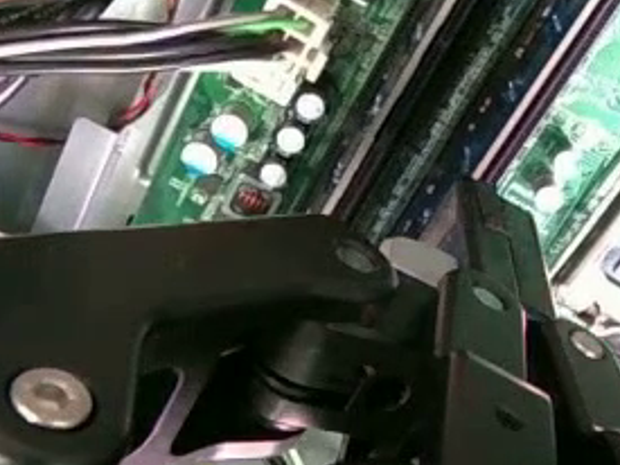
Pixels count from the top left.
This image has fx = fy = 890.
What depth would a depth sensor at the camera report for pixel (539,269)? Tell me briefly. Pixel (539,269) lies at roughly 5.6 inches from the camera.
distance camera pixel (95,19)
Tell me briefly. The depth of pixel (95,19) is 5.8 inches.
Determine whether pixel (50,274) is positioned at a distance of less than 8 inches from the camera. yes
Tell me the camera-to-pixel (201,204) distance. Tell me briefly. Looking through the camera, pixel (201,204) is about 8.5 inches away.
